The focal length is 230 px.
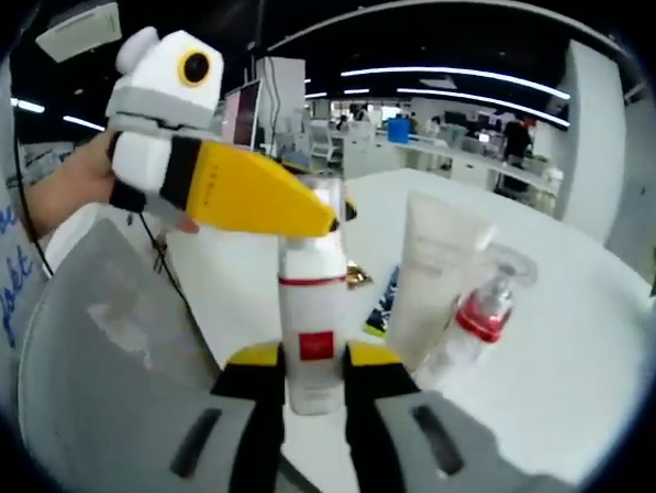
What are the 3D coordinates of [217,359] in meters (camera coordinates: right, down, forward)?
(-0.126, 0.132, 0.221)

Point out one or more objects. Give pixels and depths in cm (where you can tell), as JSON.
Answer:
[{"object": "tube", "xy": [436, 278], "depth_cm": 14.1}, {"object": "red label", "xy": [313, 339], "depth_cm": 9.8}, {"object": "worktop", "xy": [562, 350]}, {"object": "red-collared bottle", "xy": [484, 311], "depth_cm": 11.6}]

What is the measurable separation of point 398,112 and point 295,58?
9.033 feet

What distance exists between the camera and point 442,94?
4.021m

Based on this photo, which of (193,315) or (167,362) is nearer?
(167,362)

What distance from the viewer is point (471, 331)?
4.67 inches

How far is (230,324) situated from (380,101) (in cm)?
611.1

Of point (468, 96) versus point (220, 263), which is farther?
point (468, 96)

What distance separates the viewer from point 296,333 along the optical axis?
9.7 cm

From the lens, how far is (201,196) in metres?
0.066

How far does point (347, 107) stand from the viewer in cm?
485.2

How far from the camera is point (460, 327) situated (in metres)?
0.126

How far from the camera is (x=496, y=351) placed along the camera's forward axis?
8.58 inches

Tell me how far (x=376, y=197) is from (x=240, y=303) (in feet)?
1.779

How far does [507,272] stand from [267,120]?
4511 millimetres

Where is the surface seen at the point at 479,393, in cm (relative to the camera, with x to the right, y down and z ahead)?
(16.9, 16.3, 17.5)

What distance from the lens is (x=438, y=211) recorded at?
0.421 ft
